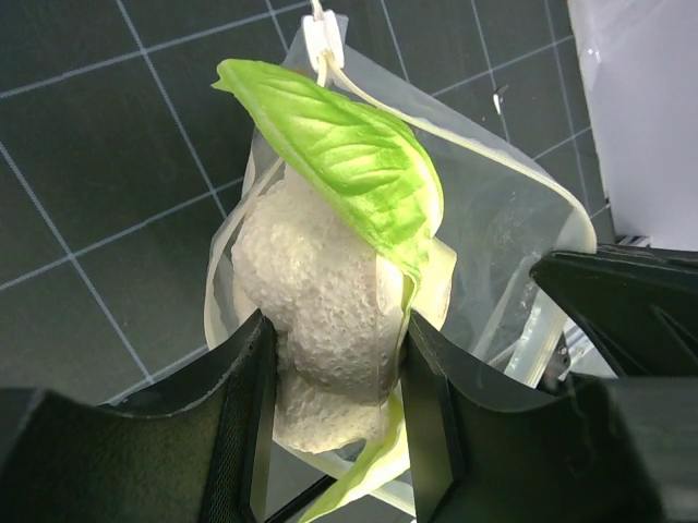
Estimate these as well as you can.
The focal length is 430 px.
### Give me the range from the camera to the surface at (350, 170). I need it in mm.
105 mm

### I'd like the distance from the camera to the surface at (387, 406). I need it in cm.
12.7 cm

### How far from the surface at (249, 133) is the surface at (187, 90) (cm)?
5.4 cm

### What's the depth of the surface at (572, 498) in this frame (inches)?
1.7 in

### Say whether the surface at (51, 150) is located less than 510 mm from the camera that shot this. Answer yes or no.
Yes

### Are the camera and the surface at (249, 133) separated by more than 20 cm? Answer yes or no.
Yes

